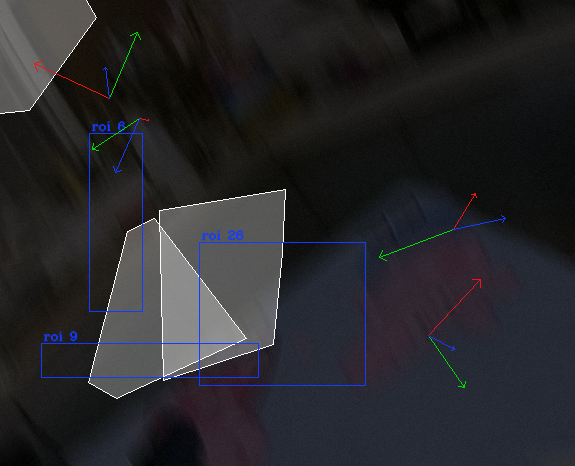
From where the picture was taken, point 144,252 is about 973 mm away.
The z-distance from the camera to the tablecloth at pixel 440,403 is 316 mm.
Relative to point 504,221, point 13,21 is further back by 650 mm.
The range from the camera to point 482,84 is 628 mm.
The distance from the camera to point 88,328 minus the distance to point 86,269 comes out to -287 mm.
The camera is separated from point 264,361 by 518 mm.
